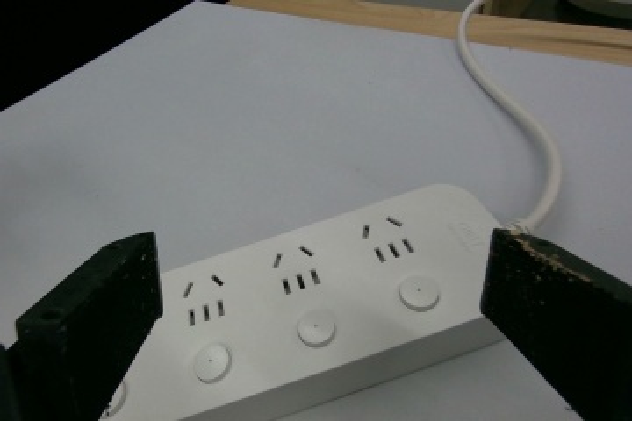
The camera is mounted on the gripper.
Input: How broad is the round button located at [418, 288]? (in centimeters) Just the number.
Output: 1.4
